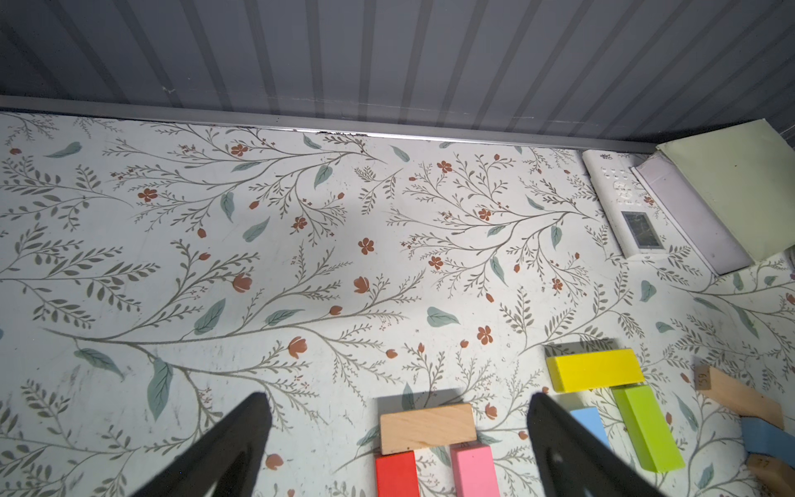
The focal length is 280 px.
With the camera at the origin and axes x right, y down, z forward, what are the coordinates of the white remote in inches?
(11.6, -2.6, 14.4)
